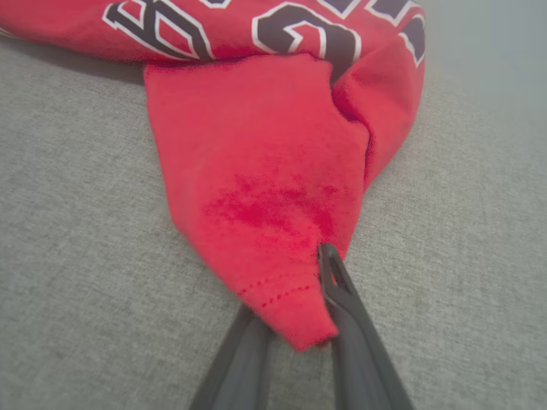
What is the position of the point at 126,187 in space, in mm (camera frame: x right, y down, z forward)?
(-57, -7, 115)

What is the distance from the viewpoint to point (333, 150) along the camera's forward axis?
9.3 centimetres

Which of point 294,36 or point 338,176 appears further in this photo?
point 294,36

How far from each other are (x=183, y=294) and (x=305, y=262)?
0.135ft

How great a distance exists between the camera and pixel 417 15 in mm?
126

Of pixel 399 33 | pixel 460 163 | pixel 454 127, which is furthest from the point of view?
pixel 454 127

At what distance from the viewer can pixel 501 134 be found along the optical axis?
169 millimetres

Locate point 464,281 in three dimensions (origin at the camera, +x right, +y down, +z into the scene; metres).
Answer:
(0.072, 0.028, 0.097)

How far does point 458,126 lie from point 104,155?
0.191 m

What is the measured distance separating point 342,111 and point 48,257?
0.114 m

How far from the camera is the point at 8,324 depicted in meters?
0.084

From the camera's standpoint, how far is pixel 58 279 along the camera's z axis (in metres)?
0.092

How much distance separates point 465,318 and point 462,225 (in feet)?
0.141

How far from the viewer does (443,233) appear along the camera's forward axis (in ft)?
0.362

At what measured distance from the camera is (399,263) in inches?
3.89

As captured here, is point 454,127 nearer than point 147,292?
No

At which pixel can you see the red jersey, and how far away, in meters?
(262, 169), 0.086 meters

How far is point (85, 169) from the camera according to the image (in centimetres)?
11.9
